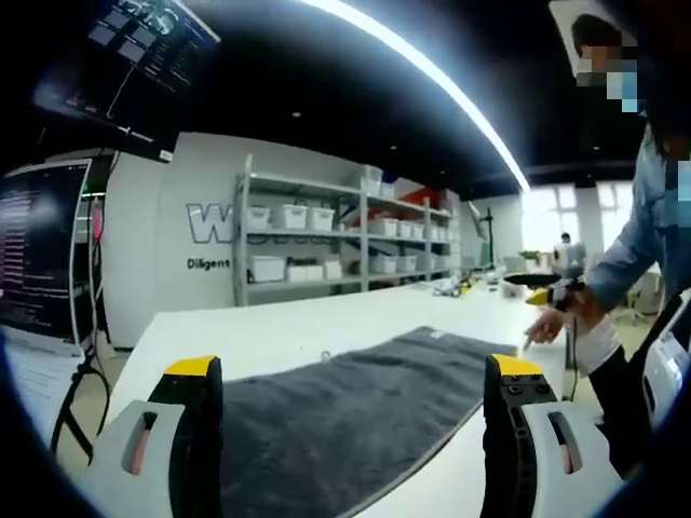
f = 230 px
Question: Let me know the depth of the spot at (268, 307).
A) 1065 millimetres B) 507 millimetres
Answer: A

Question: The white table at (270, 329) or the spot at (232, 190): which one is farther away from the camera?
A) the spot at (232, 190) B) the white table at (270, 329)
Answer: A

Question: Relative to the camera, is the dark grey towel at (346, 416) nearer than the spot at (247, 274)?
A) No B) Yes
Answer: B

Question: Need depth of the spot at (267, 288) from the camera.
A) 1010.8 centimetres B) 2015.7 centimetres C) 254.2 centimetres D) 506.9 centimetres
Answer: C

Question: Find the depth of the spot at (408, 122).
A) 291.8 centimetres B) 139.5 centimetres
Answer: A

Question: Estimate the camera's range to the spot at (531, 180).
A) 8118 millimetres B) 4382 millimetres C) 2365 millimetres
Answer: B

